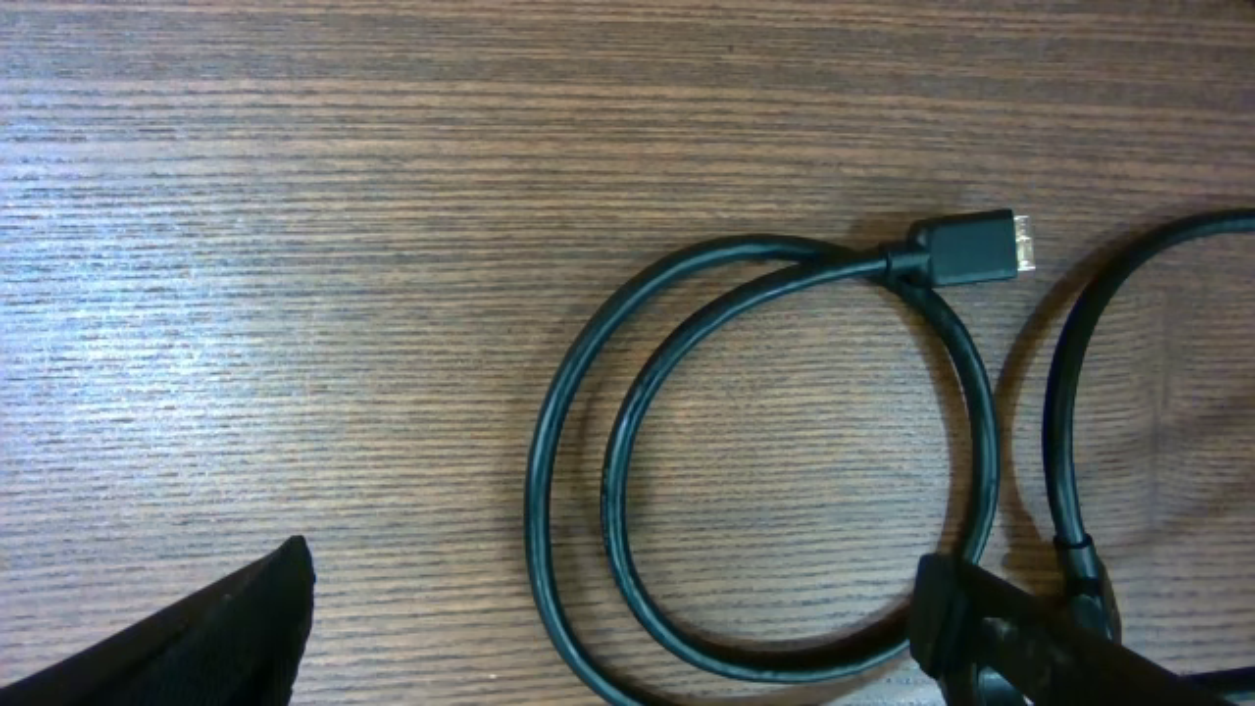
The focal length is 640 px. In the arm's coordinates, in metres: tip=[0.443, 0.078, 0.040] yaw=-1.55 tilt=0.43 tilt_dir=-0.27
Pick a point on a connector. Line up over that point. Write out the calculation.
Connector: at (973, 244)
Spot straight below the gripper: (594, 504)
Offset right in the picture ≈ 0.082 m
Offset up in the picture ≈ 0.057 m
Picture right, in the arm's axes = (cos(yaw), sin(yaw)) = (cos(-1.55), sin(-1.55)) = (0.021, -1.000)
Picture up, in the arm's axes = (-sin(yaw), cos(yaw)) = (1.000, 0.021)
Move = offset right * picture right + offset up * picture up = 0.082 * (0.021, -1.000) + 0.057 * (1.000, 0.021) = (0.059, -0.081) m
New position = tip + move = (0.443, 0.078) + (0.059, -0.081) = (0.502, -0.003) m
Length of the move = sqrt(0.059^2 + (-0.081)^2) = 0.100 m
Lined up before the move (within 0.02 m)? 0.100 >= 0.02, so no
